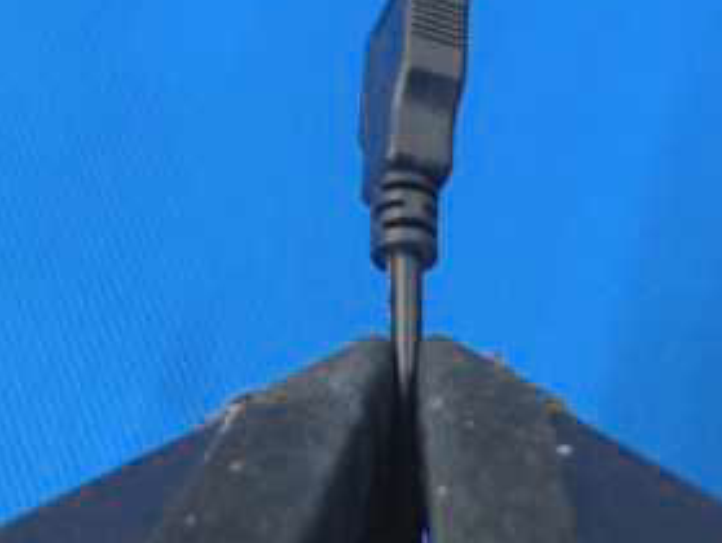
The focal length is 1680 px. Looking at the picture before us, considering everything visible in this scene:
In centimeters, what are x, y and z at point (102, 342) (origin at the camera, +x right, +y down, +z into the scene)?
(-3.7, 1.0, 24.1)

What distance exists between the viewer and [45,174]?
255 mm

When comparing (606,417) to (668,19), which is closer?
(606,417)

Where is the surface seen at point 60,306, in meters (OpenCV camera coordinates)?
(-0.043, 0.005, 0.243)

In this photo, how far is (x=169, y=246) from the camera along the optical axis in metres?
0.25

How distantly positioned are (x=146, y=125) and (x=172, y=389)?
4.5 centimetres

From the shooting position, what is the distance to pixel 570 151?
0.26 meters

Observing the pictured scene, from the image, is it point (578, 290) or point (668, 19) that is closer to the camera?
point (578, 290)

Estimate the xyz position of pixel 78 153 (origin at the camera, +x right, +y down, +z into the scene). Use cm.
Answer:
(-4.2, -1.8, 25.7)

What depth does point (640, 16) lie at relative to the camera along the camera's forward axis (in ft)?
0.90

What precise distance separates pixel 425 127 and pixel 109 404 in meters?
0.09

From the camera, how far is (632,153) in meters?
0.26

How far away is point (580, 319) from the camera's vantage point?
24.5 centimetres

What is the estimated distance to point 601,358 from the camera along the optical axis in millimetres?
242

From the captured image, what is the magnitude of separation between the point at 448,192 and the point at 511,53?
0.03 meters

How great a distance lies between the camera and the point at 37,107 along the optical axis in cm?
26.1

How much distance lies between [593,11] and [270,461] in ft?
0.58

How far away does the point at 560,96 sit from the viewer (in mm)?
266

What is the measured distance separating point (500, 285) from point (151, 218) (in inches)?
2.07

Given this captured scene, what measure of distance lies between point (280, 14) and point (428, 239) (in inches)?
4.55
